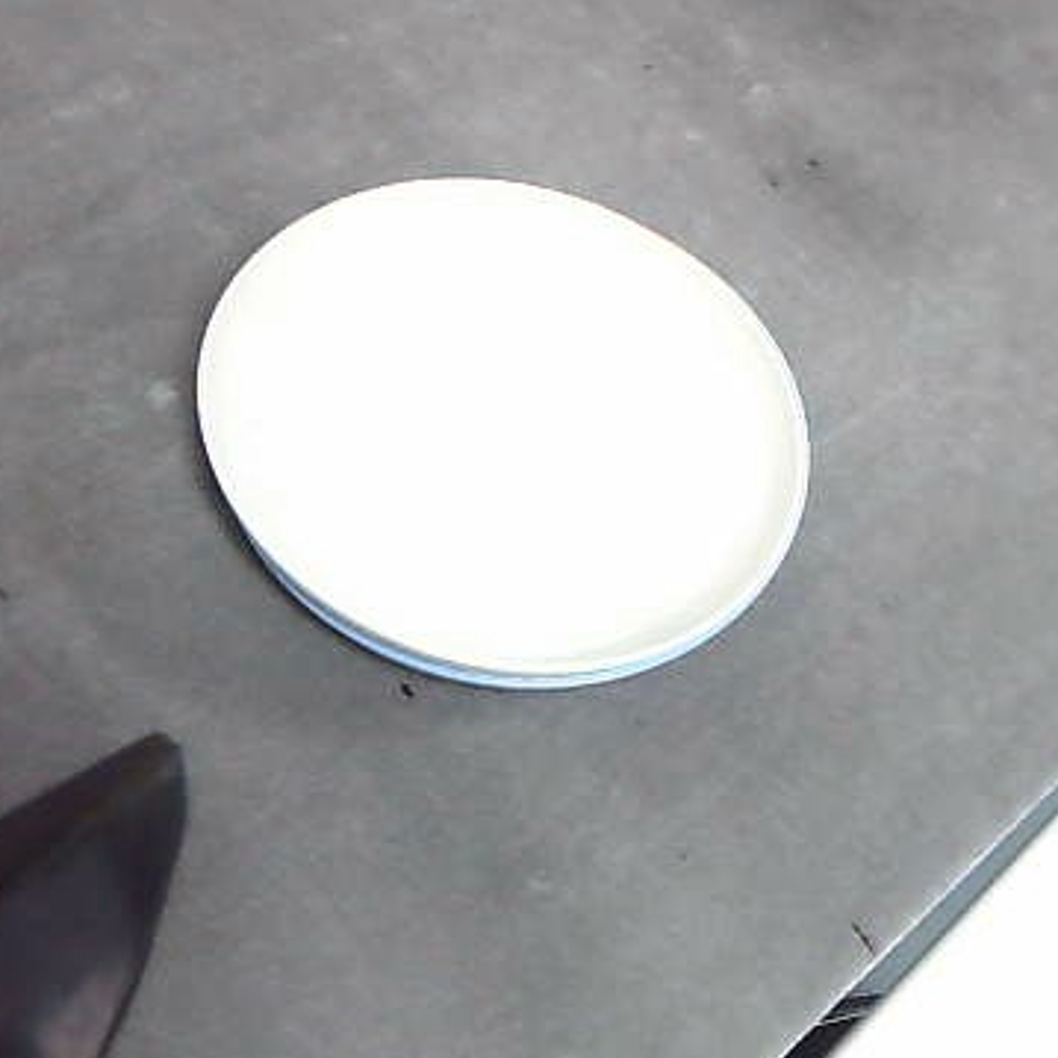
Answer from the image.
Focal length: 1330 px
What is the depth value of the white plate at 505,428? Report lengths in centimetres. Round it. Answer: Measured from the camera, the white plate at 505,428 is 47 centimetres away.
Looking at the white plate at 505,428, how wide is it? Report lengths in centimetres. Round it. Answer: The white plate at 505,428 has a width of 21 centimetres.
